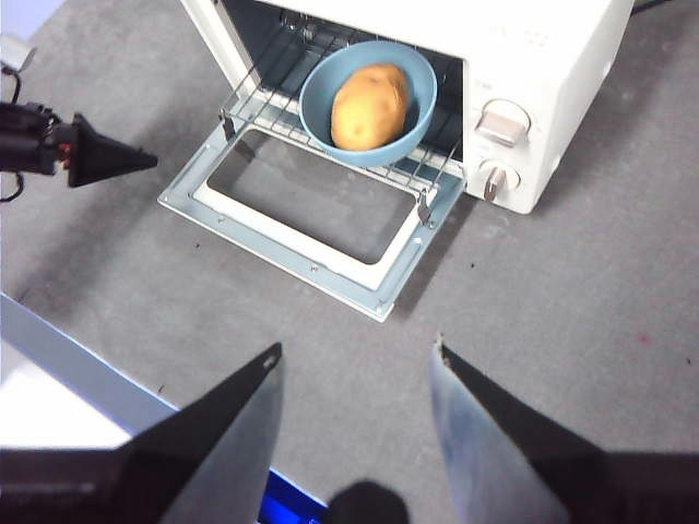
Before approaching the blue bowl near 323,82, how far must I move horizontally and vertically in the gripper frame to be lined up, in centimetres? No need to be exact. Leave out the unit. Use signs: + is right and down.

[-3, -6]

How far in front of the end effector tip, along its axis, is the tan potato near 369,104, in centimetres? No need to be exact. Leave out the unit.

32

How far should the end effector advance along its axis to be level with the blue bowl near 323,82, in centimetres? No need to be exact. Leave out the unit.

37

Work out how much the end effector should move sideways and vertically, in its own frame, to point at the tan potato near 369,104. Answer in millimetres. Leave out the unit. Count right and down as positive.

[10, -45]

